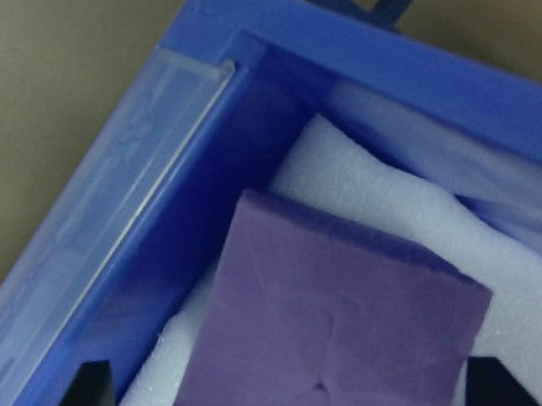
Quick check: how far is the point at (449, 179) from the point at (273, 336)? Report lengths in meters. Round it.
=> 0.07
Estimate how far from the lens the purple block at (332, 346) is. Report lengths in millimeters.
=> 131
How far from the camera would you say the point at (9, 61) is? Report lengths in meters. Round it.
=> 0.22
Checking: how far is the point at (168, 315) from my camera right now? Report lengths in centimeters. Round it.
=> 19
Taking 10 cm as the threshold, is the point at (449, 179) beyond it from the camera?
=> Yes
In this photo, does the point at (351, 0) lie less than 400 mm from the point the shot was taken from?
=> Yes
